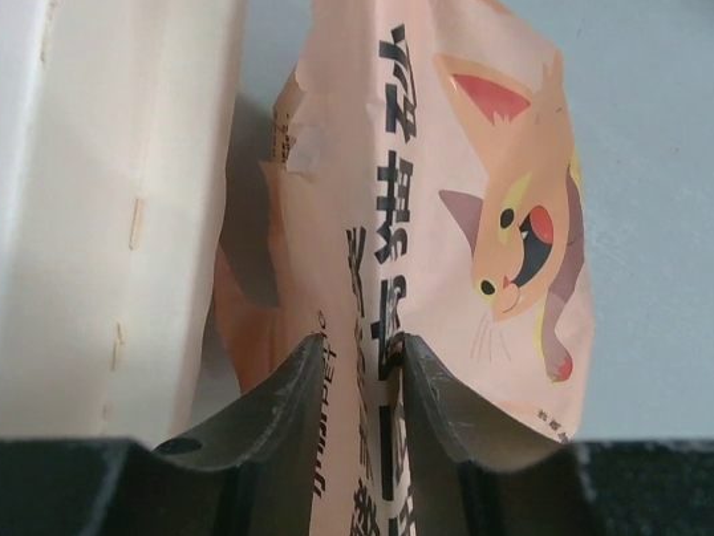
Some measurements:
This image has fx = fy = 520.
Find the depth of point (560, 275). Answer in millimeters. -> 192
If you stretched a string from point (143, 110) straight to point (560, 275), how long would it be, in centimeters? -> 15.3
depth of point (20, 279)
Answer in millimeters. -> 114
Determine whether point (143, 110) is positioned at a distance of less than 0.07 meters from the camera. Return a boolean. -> false
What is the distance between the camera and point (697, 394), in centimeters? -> 32.9
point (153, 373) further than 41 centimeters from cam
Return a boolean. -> false
